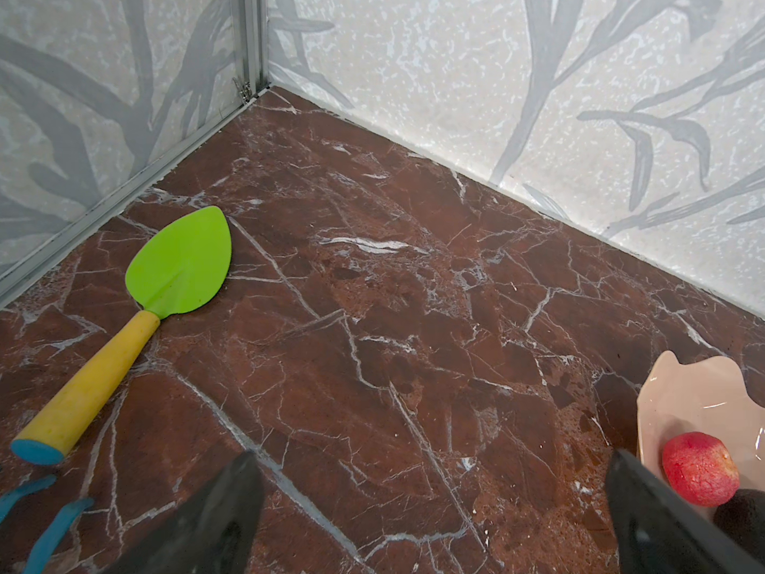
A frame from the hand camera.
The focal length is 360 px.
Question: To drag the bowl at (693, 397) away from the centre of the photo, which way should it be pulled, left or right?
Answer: right

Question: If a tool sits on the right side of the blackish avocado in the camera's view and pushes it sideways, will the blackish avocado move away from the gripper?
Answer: no

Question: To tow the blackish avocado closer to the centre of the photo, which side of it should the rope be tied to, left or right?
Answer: left

